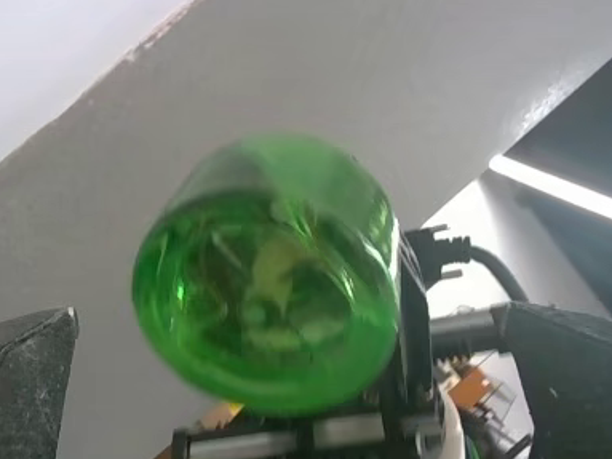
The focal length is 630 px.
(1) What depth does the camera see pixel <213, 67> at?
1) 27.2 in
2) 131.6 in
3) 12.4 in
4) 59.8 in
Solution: 1) 27.2 in
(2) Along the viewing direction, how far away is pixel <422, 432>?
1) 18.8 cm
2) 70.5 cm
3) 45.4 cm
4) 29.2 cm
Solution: 1) 18.8 cm
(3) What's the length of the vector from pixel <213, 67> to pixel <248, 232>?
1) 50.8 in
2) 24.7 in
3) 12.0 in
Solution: 2) 24.7 in
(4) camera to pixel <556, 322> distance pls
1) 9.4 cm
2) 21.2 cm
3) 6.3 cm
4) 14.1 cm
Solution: 1) 9.4 cm
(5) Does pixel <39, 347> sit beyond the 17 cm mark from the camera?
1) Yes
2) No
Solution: 2) No
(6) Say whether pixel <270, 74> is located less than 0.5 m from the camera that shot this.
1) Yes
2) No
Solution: 2) No
